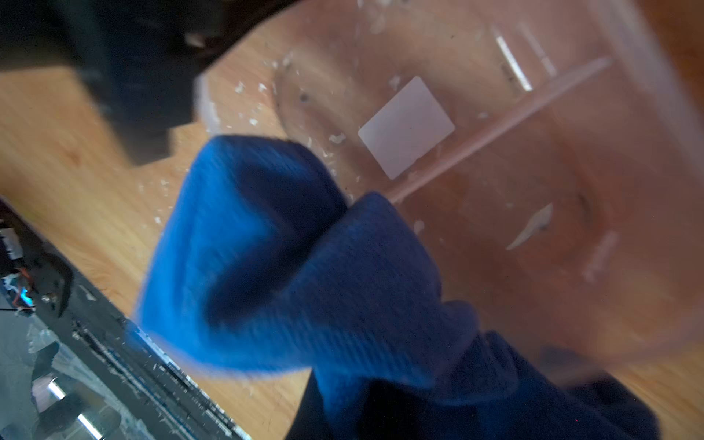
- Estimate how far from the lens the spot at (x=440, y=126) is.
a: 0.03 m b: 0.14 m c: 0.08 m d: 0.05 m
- b
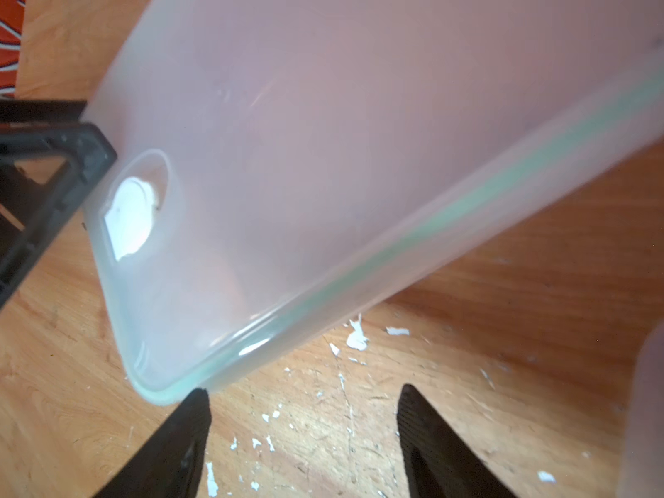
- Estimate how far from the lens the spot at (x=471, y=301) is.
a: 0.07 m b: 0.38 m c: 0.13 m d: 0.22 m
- c
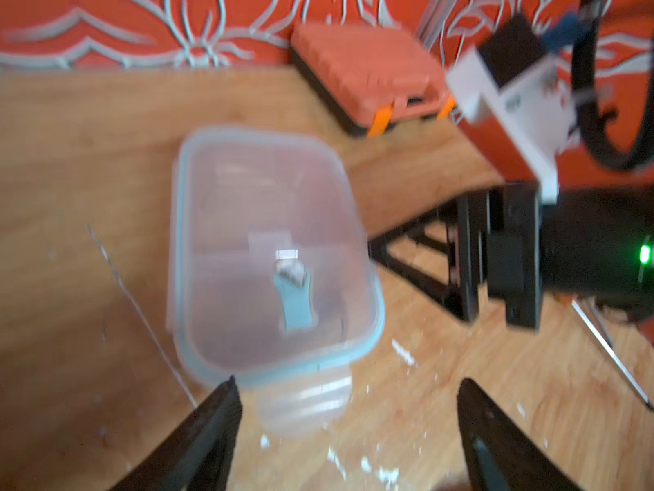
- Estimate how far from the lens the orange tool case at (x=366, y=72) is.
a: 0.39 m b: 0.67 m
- a
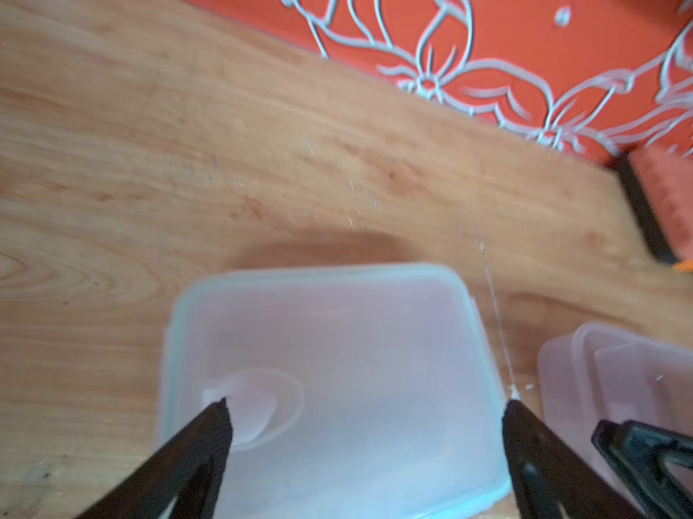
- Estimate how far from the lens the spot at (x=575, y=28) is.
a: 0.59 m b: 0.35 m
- b
